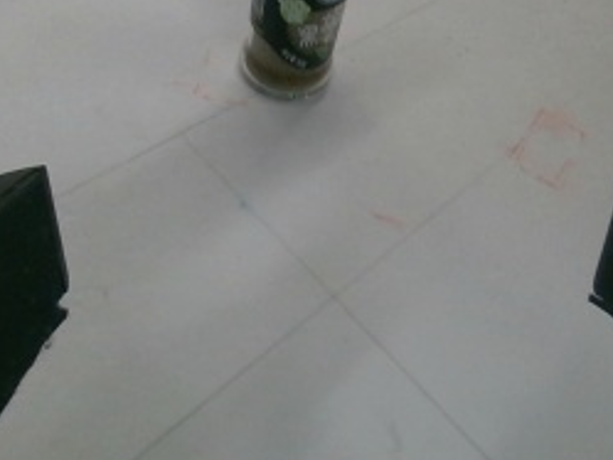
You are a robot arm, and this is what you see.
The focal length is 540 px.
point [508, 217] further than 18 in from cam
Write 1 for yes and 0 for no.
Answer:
0
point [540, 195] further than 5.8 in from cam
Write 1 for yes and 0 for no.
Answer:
1
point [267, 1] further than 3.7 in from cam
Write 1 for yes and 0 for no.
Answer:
1
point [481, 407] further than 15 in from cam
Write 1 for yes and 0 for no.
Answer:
0
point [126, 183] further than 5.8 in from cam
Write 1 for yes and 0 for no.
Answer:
1
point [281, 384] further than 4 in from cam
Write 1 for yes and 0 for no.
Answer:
1
